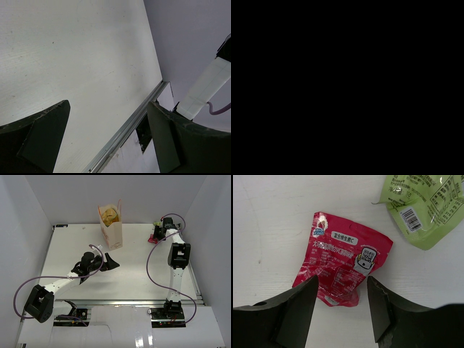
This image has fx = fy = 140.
Input: am i right that the spot at pixel (362,329) is further from camera than the spot at pixel (417,250)
Output: yes
Input: Roughly how far is the pink packet located at (341,260) from the spot at pixel (345,275) in the actual scene?
Output: 1.6 centimeters
Input: Looking at this photo, what's the depth of the pink packet located at (341,260)?
Output: 14.3 centimeters
Input: Check whether the spot at pixel (314,207) lies at a greater depth than the light green packet located at (420,207).
Output: yes
Input: Given the spot at pixel (252,291) and the spot at pixel (345,275), return the one farther from the camera.
Output: the spot at pixel (252,291)
Input: How far into the scene is the spot at pixel (396,243), counting from the camera?
Output: 14.6 centimeters
Input: Give me the depth of the spot at pixel (276,247).
Output: 17.3 centimeters
